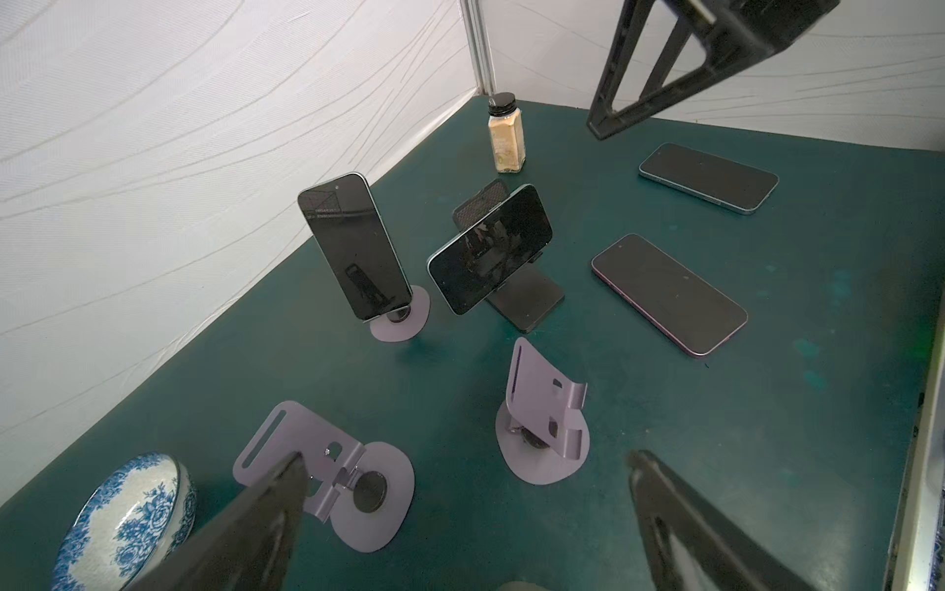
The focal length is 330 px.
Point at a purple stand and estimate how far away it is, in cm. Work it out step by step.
Pixel: (402, 323)
Endpoints: (378, 339), (429, 298)
Span in the image = √((429 - 378)² + (339 - 298)²) = 65 px
True span ≈ 8.2 cm
Depth = focal length × true span / span in the image = 330 × 8.2 / 65 = 41.6 cm
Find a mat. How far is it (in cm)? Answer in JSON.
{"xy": [650, 210], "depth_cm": 43.1}
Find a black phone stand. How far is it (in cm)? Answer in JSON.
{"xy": [530, 299], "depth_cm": 39.3}
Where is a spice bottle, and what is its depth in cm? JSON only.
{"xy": [505, 134], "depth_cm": 49.9}
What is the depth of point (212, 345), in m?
0.499
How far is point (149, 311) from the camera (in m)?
0.477
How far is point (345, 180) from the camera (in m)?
0.323
